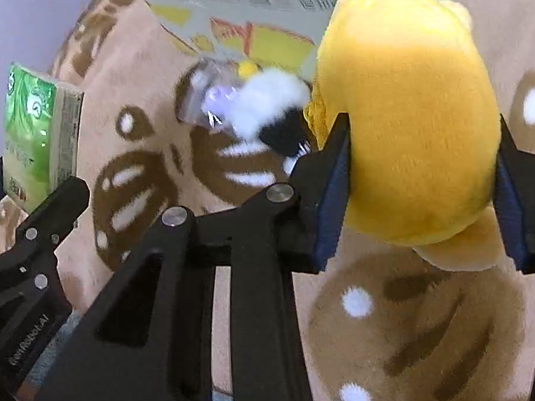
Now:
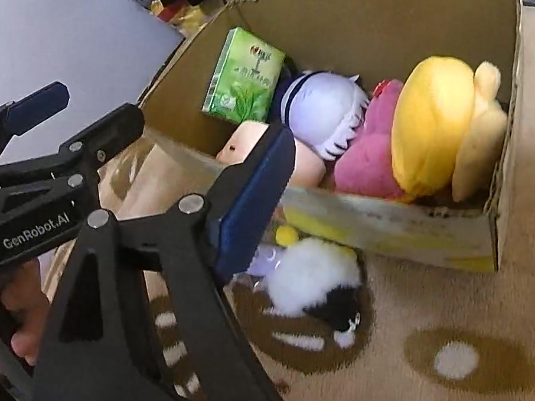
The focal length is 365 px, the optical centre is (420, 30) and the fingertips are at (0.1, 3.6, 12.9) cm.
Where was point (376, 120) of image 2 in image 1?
out of view
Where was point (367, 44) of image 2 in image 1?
out of view
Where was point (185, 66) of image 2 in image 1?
out of view
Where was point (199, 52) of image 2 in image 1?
out of view
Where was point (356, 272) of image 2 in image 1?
[308, 95]
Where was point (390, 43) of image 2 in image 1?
out of view
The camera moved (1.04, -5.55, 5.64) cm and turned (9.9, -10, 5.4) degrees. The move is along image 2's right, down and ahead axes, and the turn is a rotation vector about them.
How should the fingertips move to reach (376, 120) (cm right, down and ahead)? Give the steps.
In image 1: out of view, so can't triangulate
Depth: about 24.5 cm
Right of the camera: about -3.0 cm
Down from the camera: about 6.2 cm
From the fingertips = (right, down, depth) - fingertips = (-3.0, 6.2, 24.5) - (0.1, 3.6, 12.9) = (-3.1, 2.6, 11.6) cm
If I closed now, would that point be between the fingertips? no
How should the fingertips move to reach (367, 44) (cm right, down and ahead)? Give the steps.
In image 1: out of view, so can't triangulate
Depth: about 27.6 cm
Right of the camera = (x - centre x) * depth / focal length = (367 - 420) * 27.6 / 365 = -4.0 cm
Down from the camera = (y - centre y) * depth / focal length = (44 - 30) * 27.6 / 365 = 1.1 cm
From the fingertips = (right, down, depth) - fingertips = (-4.0, 1.1, 27.6) - (0.1, 3.6, 12.9) = (-4.1, -2.5, 14.7) cm
If I closed now, would that point be between the fingertips? no
